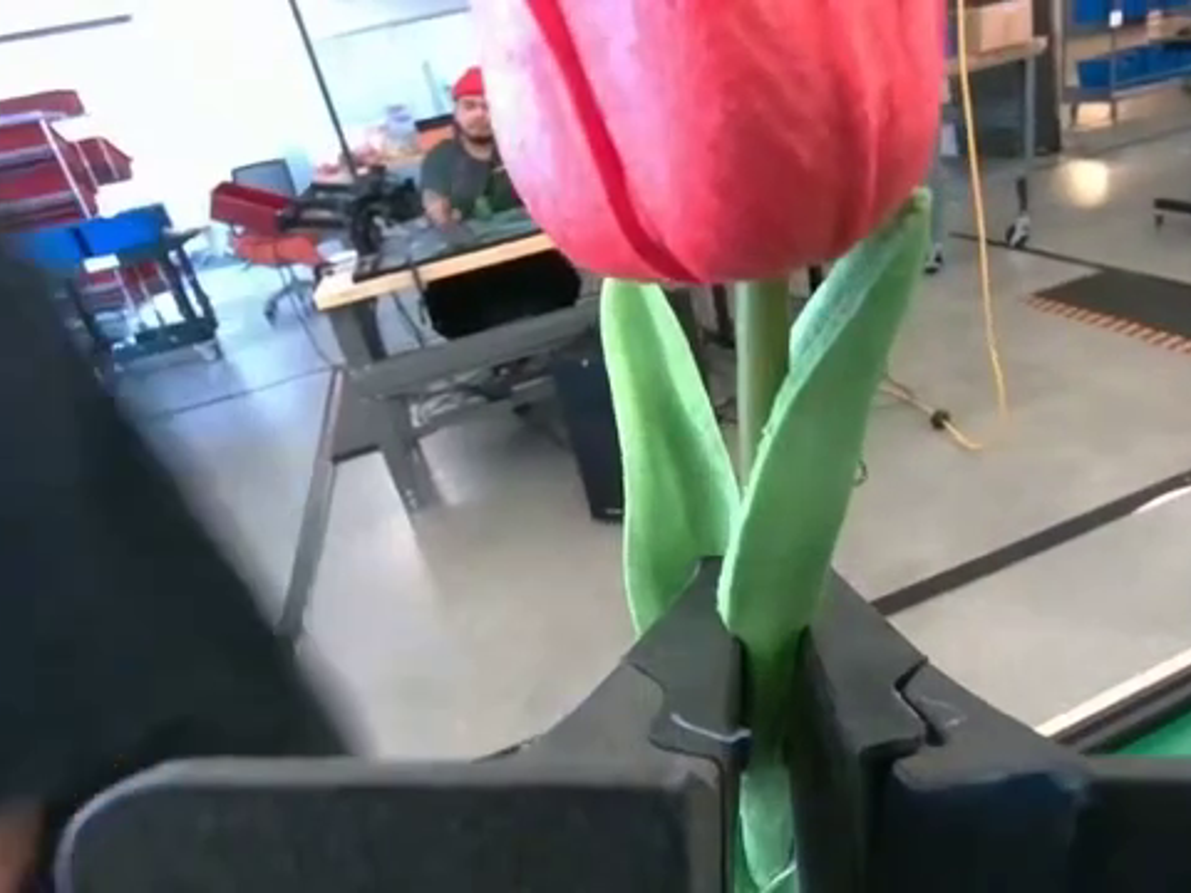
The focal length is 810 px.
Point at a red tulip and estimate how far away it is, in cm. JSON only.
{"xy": [715, 125], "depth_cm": 6.9}
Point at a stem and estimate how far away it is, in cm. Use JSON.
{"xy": [760, 296], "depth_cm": 8.3}
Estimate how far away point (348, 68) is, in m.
3.082
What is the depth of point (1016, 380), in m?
2.832
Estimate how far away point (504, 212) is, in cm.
290.3
